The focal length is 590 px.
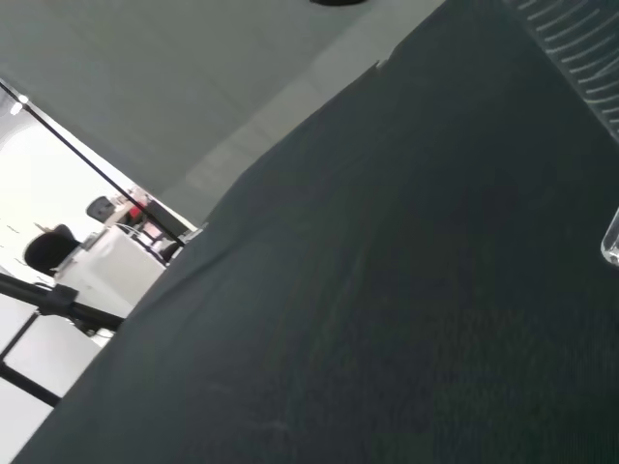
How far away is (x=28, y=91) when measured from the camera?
256.2 centimetres

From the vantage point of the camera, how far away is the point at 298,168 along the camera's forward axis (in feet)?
2.033

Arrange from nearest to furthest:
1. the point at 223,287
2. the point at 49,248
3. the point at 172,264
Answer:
1. the point at 223,287
2. the point at 172,264
3. the point at 49,248

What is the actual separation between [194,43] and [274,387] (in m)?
1.928

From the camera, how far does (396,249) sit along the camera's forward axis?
28.3 cm

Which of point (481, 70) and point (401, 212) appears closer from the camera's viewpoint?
point (401, 212)

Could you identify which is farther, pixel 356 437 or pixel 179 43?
pixel 179 43

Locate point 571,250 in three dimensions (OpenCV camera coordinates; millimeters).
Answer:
(81, 6, 185)

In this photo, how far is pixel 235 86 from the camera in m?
2.114

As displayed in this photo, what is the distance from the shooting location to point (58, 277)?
106.93 inches

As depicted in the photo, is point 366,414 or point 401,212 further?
point 401,212

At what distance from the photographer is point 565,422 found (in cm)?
14.0

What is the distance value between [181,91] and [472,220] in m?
2.119

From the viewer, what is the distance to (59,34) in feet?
7.236

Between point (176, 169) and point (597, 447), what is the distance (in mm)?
2639

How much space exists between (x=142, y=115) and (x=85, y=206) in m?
4.862

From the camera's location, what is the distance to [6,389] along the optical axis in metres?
1.646

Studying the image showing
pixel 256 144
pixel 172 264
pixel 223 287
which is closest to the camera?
pixel 223 287

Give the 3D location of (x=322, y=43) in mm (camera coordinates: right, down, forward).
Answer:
(33, -595, 1861)

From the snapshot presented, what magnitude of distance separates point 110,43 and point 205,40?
403mm

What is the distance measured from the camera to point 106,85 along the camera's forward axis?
234.6cm

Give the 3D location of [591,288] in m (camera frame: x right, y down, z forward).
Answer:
(0.078, 0.016, 0.166)

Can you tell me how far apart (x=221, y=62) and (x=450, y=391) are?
2003mm
